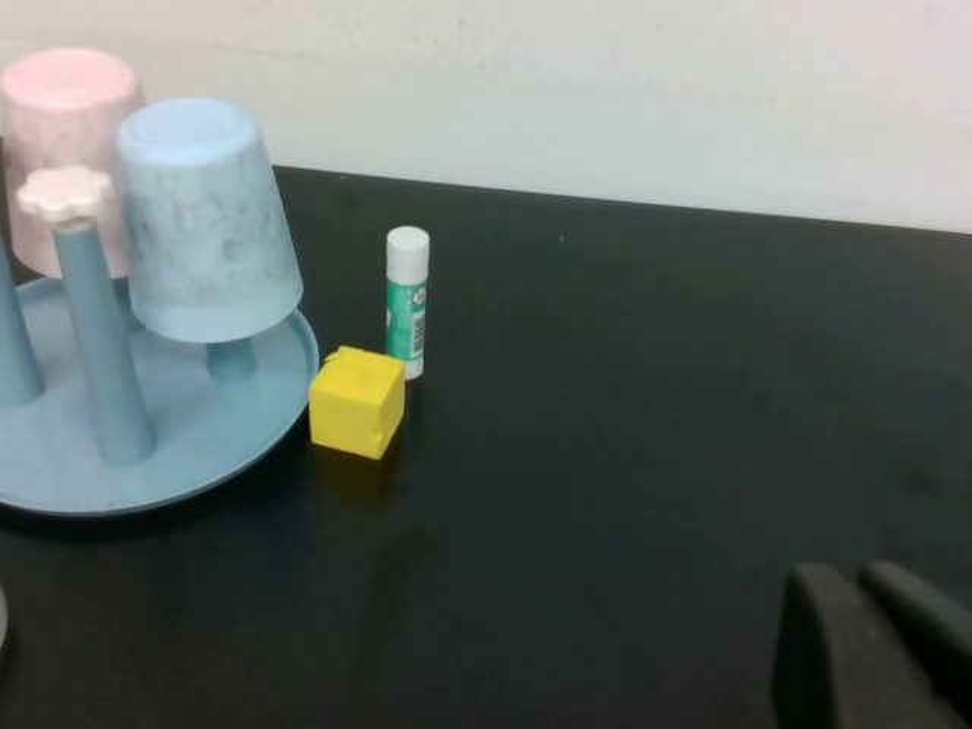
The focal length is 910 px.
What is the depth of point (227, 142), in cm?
30.7
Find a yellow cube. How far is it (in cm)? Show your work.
Position in the image: (359, 386)
Opposite edges: (345, 449), (369, 352)
Span in the image = √((369 - 345)² + (449 - 352)²) = 100 px
Physical span ≈ 4.0 cm
Distance = focal length · physical span / span in the image = 910 · 4.0 / 100 = 36.4 cm
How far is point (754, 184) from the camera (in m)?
0.521
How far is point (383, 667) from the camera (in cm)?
29.5
